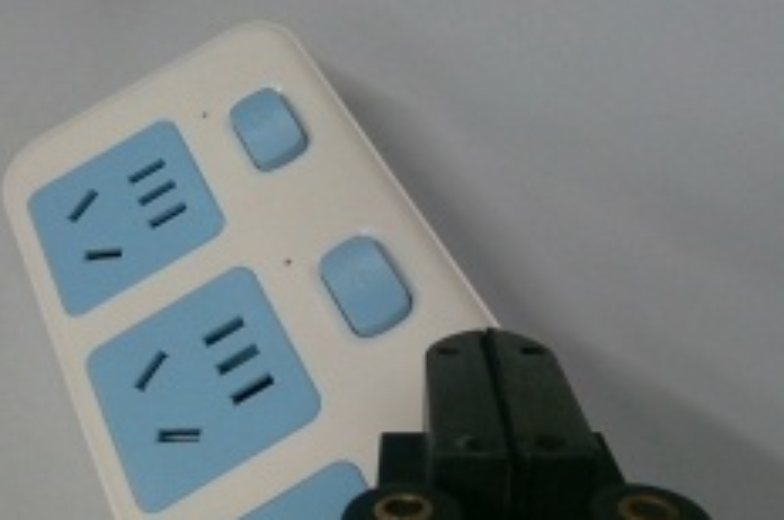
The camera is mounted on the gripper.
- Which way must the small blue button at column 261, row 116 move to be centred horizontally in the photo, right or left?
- right
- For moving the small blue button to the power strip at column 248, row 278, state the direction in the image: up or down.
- down
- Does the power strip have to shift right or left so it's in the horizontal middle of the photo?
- right
